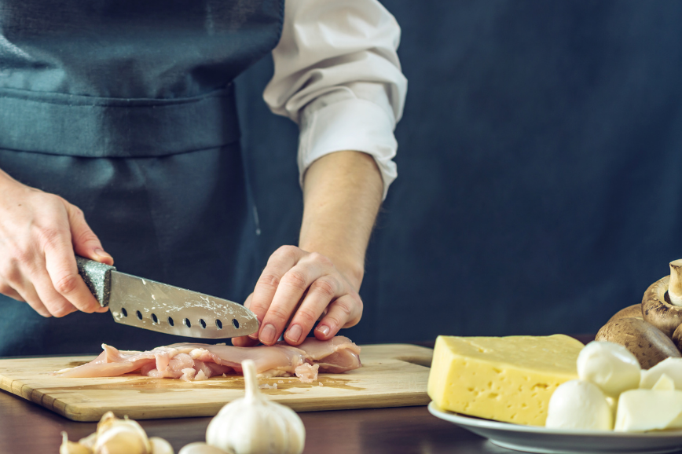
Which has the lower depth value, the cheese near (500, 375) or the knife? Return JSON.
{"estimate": "cheese"}
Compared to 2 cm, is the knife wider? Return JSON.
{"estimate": true}
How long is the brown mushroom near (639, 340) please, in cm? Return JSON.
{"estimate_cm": 6.1}
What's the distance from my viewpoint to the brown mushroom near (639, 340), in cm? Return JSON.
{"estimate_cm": 82.6}
